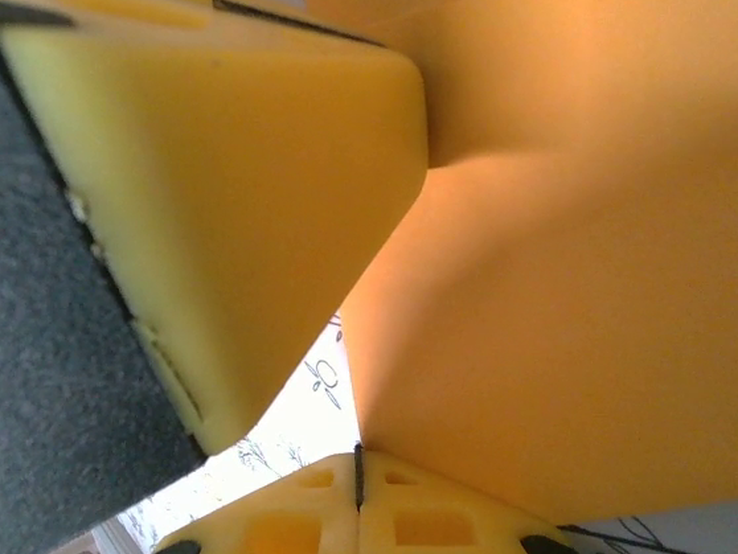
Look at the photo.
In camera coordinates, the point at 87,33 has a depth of 3 centimeters.
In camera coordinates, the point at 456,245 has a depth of 6 centimeters.
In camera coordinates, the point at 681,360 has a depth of 5 centimeters.
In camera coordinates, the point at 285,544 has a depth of 7 centimeters.
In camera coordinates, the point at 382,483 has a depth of 8 centimeters.
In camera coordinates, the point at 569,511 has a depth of 6 centimeters.
